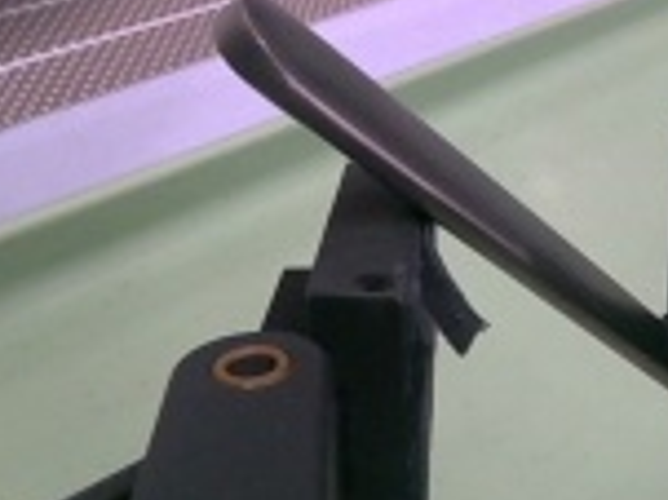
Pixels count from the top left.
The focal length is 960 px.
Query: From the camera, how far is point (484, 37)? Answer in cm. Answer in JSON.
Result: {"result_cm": 24.7}
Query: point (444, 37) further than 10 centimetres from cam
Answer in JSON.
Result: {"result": true}
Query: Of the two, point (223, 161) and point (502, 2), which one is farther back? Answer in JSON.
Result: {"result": "point (502, 2)"}
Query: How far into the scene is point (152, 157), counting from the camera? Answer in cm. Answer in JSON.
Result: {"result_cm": 18.8}
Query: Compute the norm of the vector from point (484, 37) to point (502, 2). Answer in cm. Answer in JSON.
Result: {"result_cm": 1.9}
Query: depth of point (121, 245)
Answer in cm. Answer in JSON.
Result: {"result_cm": 16.9}
